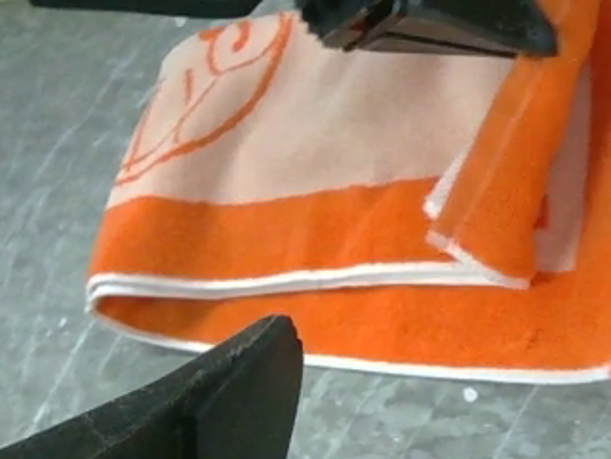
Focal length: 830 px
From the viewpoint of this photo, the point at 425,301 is 40 centimetres away.
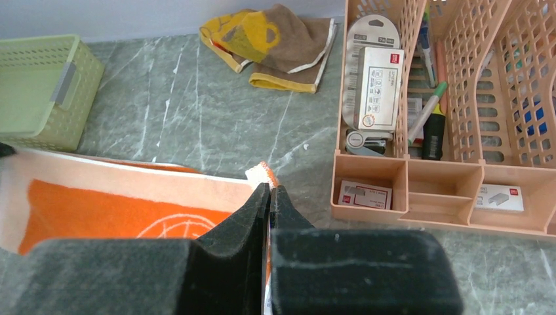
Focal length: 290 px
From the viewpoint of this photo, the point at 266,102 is 49 centimetres away.
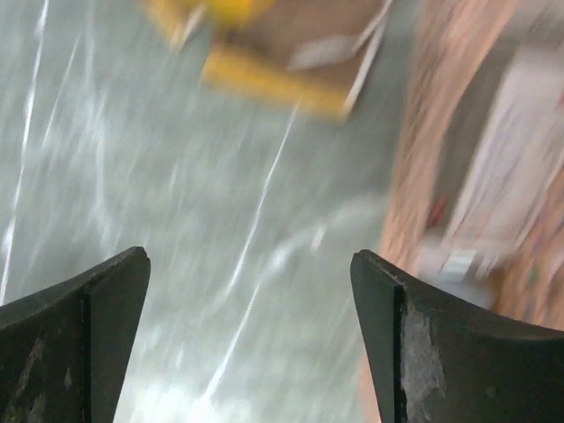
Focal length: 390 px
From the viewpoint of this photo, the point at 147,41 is 32 centimetres away.
